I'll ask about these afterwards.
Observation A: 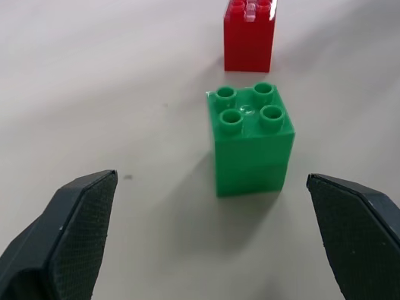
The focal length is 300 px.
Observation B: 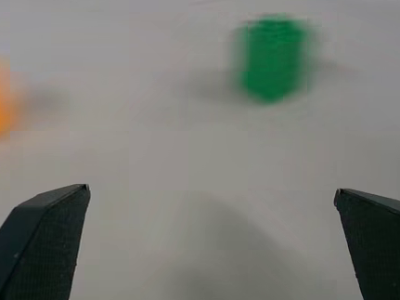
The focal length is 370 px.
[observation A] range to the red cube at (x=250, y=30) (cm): 18.9
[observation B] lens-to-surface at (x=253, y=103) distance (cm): 21.5
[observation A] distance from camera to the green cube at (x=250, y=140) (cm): 11.9
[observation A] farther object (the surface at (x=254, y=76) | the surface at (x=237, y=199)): surface at (x=254, y=76)
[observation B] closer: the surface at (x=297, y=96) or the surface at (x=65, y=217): surface at (x=65, y=217)
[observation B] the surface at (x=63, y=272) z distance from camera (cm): 7.8
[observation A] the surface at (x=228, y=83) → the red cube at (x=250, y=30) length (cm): 3.5
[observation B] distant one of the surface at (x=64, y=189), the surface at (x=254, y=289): surface at (x=254, y=289)
